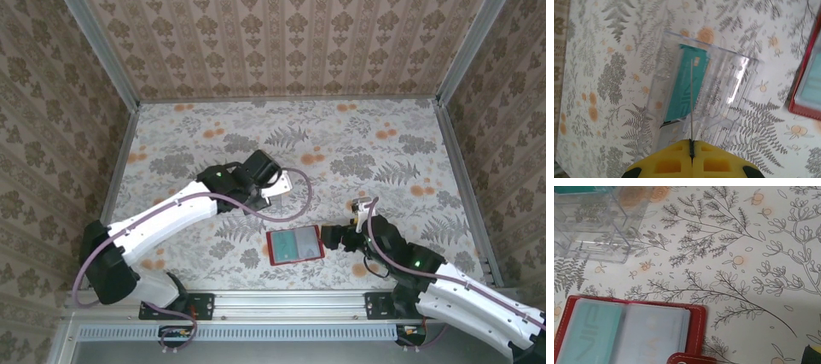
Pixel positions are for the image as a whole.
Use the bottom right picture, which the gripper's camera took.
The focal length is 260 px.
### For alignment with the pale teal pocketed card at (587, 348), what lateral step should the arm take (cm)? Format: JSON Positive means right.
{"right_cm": -8.2}

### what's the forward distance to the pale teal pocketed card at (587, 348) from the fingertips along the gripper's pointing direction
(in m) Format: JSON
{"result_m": 0.116}

